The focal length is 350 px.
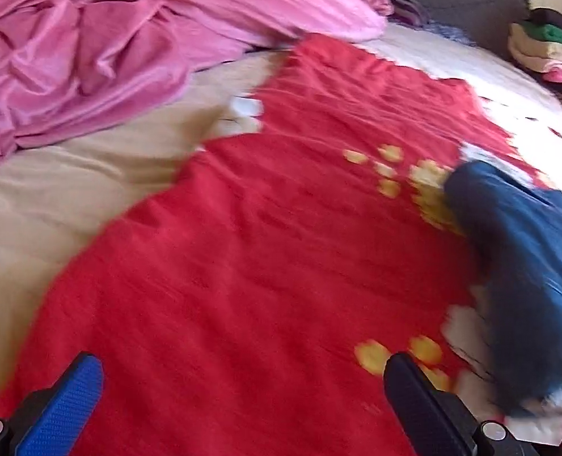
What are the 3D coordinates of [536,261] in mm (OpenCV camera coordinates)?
(164, 16, 178)

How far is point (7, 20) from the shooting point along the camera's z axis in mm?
266

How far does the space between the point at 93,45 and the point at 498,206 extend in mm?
453

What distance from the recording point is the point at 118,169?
28.3 centimetres

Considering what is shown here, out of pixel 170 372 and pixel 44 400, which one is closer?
pixel 44 400

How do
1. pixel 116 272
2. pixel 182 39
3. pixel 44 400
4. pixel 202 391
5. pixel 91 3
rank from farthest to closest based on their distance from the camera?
pixel 182 39 → pixel 91 3 → pixel 116 272 → pixel 202 391 → pixel 44 400

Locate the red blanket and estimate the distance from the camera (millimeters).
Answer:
[242,268], 198 millimeters

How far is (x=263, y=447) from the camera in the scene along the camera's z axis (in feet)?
0.422

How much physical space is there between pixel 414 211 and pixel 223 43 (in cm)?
45.3

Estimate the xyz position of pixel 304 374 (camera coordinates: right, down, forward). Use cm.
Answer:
(1.2, 7.0, 15.8)

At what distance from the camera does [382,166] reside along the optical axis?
309 millimetres

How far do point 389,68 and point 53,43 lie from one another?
0.573 meters

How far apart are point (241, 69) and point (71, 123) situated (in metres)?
0.302

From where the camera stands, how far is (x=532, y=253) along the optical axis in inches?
7.17

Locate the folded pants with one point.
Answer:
(543, 290)

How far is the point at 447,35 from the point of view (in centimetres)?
161.1

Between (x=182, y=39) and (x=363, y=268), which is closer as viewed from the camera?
(x=363, y=268)

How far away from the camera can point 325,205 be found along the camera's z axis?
26.3 centimetres

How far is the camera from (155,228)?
0.196 metres
